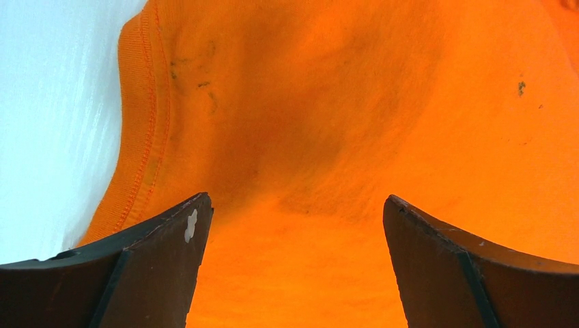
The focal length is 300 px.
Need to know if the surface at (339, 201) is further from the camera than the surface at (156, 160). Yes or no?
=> yes
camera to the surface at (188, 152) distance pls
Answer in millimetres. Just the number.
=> 165
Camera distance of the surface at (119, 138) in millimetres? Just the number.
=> 154
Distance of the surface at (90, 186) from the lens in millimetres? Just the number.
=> 159
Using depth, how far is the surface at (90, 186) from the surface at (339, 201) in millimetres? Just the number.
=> 147
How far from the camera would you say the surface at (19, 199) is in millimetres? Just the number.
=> 152
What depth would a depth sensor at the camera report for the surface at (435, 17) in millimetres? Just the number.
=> 172
